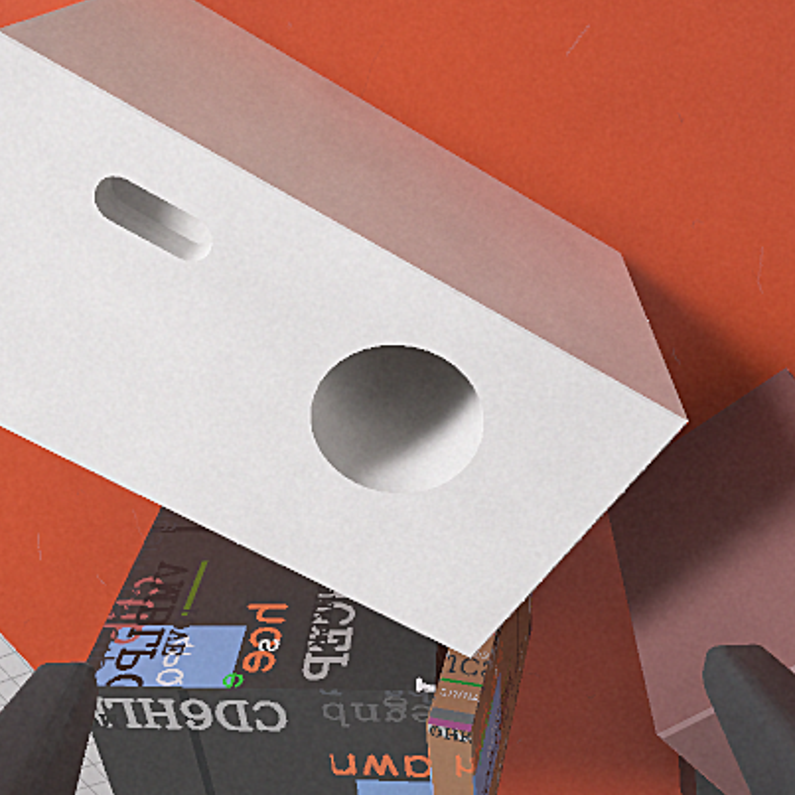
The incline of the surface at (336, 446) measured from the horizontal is 90°.
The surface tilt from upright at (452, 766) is 78°.
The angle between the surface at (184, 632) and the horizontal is 90°.
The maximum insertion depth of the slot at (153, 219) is 0.3 in.
